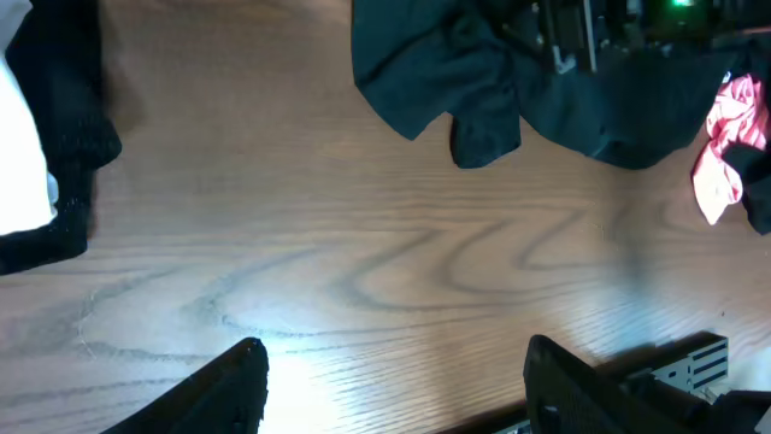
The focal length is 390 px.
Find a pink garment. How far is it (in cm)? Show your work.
Location: (737, 118)
Edges: (713, 223), (749, 76)
Span in the image = √((749 − 713)² + (223 − 76)²) = 151 px
True span ≈ 19.8 cm
Depth = focal length × true span / span in the image = 390 × 19.8 / 151 = 51.1 cm
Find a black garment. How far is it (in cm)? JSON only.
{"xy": [54, 50], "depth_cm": 19.5}
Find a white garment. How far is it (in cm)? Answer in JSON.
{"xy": [28, 211], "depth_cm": 18.4}
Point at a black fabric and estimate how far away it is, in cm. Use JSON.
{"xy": [440, 60], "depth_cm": 34.3}
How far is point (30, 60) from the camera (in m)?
0.18
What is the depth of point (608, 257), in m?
0.47
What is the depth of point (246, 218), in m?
0.30
